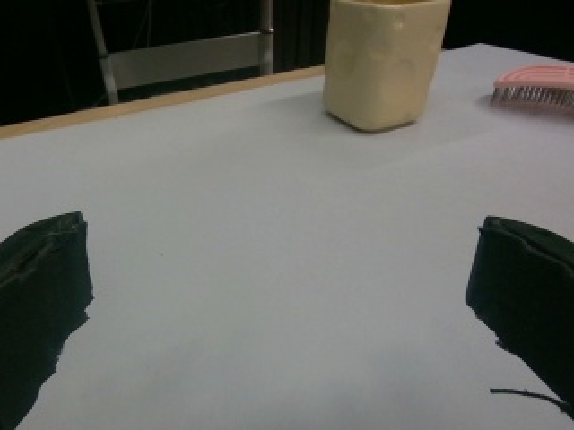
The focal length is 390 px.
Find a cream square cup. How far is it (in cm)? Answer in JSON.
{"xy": [386, 33], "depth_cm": 31.7}
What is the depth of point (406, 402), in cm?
16.4
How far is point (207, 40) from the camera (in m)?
1.731
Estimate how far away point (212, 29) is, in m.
1.921
